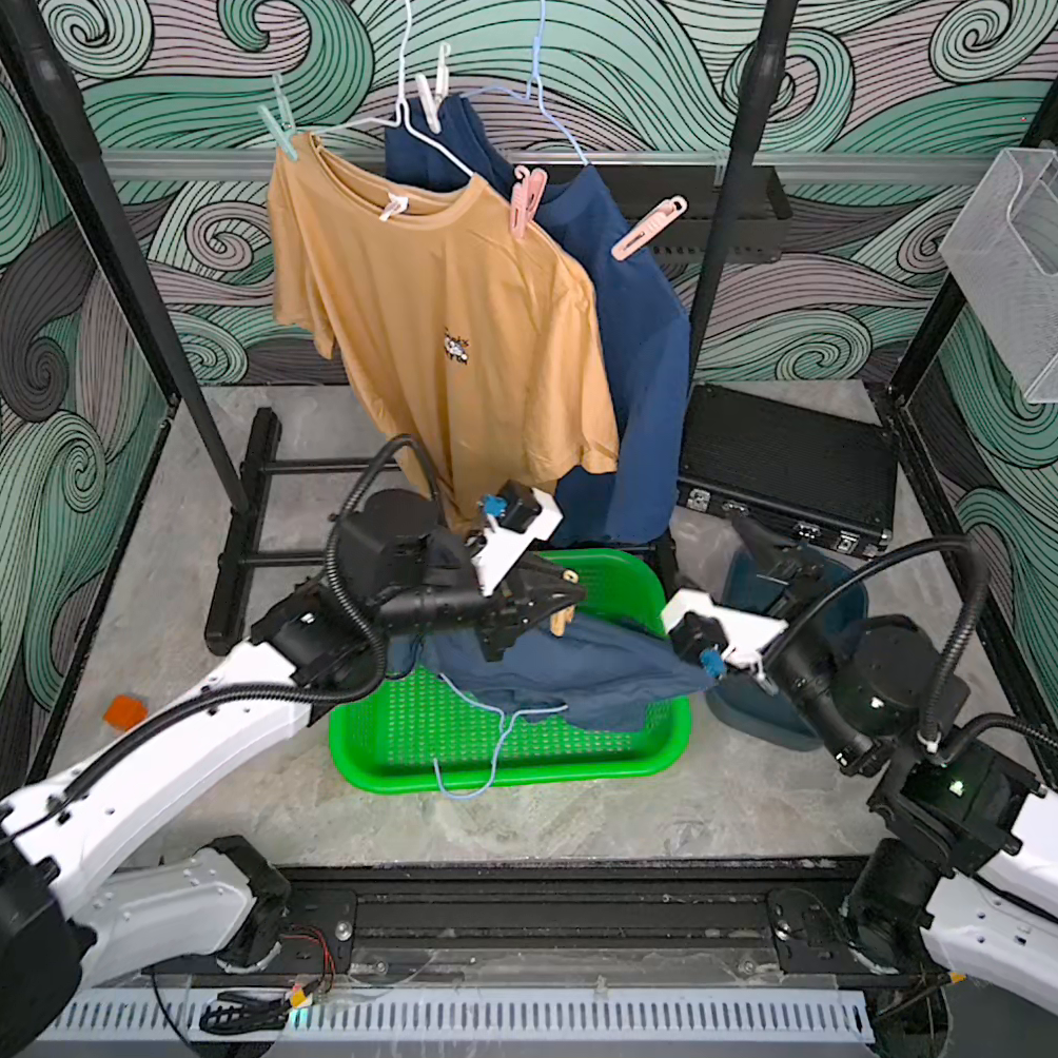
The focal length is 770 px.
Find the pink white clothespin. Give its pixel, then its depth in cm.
(640, 234), 59.6 cm
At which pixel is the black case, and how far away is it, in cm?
(830, 488), 103.3 cm
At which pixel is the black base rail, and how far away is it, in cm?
(427, 922), 76.6 cm
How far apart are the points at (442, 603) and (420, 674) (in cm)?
25.5
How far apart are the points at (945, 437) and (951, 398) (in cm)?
5.9
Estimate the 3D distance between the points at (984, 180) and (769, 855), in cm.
81.6
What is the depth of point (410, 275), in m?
0.745
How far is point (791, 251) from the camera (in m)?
1.065
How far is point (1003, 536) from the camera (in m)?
1.038
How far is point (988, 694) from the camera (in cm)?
90.8
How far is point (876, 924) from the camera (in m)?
0.649
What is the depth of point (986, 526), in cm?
107.5
